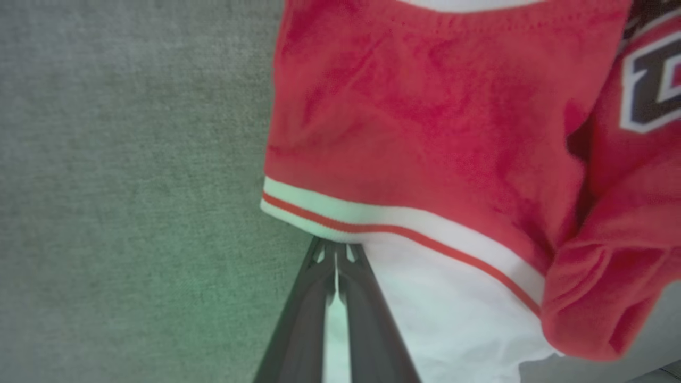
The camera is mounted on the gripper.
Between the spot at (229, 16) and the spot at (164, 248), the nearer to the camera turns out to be the spot at (229, 16).
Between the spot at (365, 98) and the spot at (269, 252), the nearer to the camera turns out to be the spot at (365, 98).
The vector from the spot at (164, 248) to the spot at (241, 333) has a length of 51 millimeters.
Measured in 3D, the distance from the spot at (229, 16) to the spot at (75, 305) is 126 millimeters.
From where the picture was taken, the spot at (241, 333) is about 118 millimeters away.
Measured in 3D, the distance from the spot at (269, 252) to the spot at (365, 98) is 73 millimeters.
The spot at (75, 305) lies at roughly 101 millimeters from the camera.
